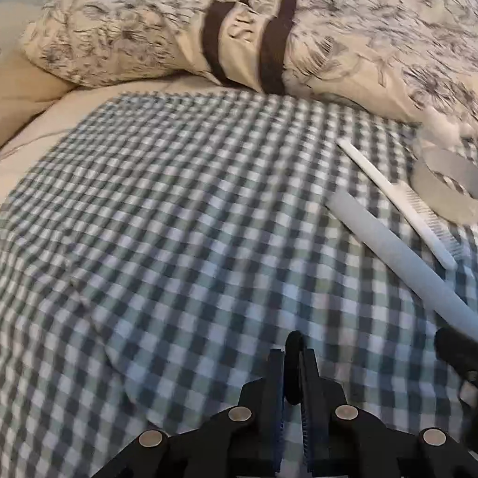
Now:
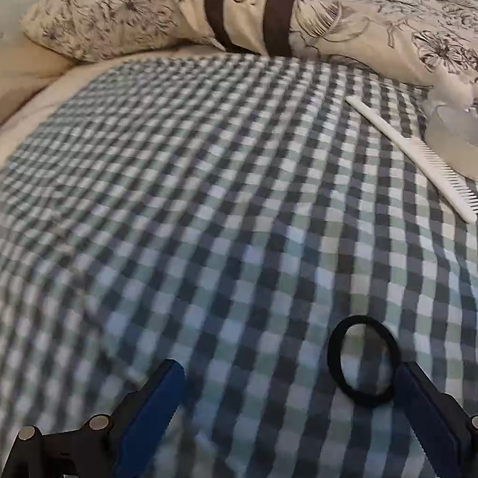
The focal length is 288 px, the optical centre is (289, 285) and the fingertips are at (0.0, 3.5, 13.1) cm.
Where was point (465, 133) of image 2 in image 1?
[450, 176]
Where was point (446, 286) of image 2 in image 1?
[421, 334]
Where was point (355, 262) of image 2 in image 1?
[342, 317]
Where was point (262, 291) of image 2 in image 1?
[263, 344]
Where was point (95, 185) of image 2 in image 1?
[103, 234]
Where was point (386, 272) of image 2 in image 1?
[368, 324]
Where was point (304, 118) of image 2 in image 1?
[297, 167]
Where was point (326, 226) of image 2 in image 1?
[317, 282]
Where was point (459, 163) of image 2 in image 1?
[442, 208]
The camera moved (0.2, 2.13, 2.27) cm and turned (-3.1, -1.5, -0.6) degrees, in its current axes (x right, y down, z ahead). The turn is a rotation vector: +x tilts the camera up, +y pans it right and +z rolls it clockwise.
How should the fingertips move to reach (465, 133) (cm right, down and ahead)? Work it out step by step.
In image 1: (450, 176)
Lens distortion: too large to triangulate
Estimated depth ≈ 21.7 cm
Right of the camera ≈ 17.5 cm
Down from the camera ≈ -15.2 cm
Offset = (right, down, depth) − fingertips = (17.5, -15.2, 21.7) − (0.0, 3.5, 13.1) = (17.5, -18.7, 8.6) cm
Between the fingers? no
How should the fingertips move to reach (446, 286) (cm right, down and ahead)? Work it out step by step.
In image 1: (421, 334)
Lens distortion: too large to triangulate
Estimated depth ≈ 14.0 cm
Right of the camera ≈ 8.5 cm
Down from the camera ≈ 0.1 cm
Offset = (right, down, depth) − fingertips = (8.5, 0.1, 14.0) − (0.0, 3.5, 13.1) = (8.5, -3.4, 0.9) cm
Between the fingers? no
